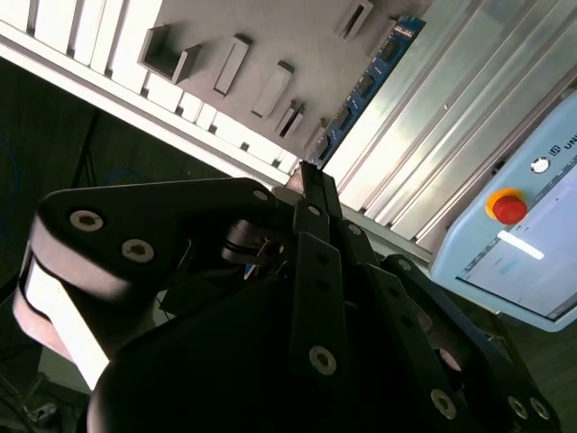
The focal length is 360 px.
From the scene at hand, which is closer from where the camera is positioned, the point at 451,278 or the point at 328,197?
the point at 328,197

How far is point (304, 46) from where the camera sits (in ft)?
1.10

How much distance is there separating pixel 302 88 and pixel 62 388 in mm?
2425

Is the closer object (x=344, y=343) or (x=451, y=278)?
(x=344, y=343)

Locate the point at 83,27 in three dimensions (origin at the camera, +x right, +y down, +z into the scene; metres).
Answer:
(-0.200, -0.183, 0.347)

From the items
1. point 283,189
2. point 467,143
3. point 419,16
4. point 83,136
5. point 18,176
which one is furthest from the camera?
point 18,176

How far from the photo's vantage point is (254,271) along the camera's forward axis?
0.11 m

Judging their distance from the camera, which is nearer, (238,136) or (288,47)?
(288,47)

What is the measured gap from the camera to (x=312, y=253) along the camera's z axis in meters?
0.10

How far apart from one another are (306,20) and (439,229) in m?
0.28

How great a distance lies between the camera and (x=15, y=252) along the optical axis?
164.1 cm

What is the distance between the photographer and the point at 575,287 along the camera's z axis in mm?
440

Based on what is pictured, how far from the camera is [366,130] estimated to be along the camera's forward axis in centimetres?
37.9

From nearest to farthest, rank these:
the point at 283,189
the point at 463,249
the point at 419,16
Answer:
the point at 283,189, the point at 419,16, the point at 463,249

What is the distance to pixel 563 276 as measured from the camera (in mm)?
429

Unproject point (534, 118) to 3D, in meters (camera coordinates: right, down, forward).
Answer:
(0.252, -0.097, 0.361)

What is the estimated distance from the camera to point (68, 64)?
14.40 inches

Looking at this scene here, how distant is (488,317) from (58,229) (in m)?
1.77

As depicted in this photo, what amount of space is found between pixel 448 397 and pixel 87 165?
4.479 ft

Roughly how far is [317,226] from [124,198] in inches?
2.31

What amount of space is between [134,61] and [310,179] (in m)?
0.30

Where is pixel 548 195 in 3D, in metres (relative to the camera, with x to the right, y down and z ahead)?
(0.271, -0.019, 0.367)

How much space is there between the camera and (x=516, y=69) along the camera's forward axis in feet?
1.11
